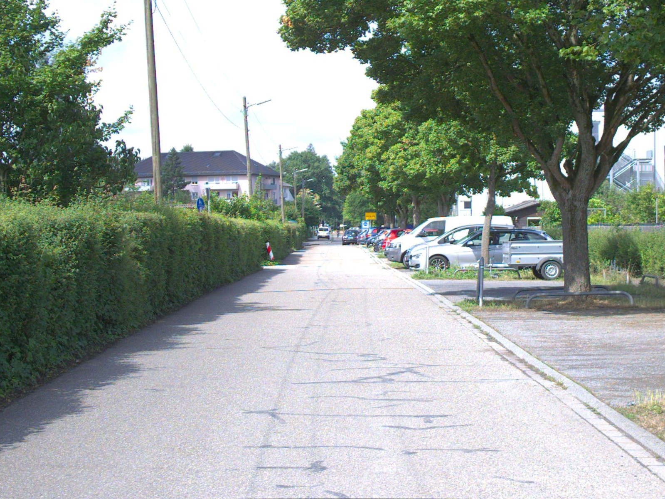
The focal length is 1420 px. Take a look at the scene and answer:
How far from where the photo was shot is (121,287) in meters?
18.5

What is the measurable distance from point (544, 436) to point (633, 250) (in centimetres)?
3436

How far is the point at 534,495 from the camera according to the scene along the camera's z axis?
8.04 meters

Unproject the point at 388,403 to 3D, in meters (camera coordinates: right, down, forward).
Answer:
(0.47, 1.30, 12.09)

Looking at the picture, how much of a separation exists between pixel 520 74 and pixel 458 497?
18494mm

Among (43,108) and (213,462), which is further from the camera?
(43,108)

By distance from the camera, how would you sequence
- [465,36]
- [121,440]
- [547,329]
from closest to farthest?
[121,440]
[547,329]
[465,36]

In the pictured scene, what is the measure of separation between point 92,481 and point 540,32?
1373 centimetres

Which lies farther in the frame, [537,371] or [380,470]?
[537,371]

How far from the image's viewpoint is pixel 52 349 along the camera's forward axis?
46.2ft

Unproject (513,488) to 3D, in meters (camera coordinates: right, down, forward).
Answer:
(1.05, 1.37, 8.24)

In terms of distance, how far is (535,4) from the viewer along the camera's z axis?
20.9 metres

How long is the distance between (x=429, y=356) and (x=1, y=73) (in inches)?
331

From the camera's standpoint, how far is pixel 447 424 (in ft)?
35.6

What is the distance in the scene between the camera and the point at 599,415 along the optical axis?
11.3 metres

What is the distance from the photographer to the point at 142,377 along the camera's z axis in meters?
13.9

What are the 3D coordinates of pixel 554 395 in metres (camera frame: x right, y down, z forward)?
(1.97, 1.29, 12.64)

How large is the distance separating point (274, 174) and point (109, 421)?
50.2 m

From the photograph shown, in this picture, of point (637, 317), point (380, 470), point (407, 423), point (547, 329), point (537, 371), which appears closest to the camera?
point (380, 470)

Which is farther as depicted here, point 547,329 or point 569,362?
point 547,329

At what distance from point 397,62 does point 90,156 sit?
960 centimetres

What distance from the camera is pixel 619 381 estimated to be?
542 inches

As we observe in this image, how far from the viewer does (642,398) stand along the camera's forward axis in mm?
12447
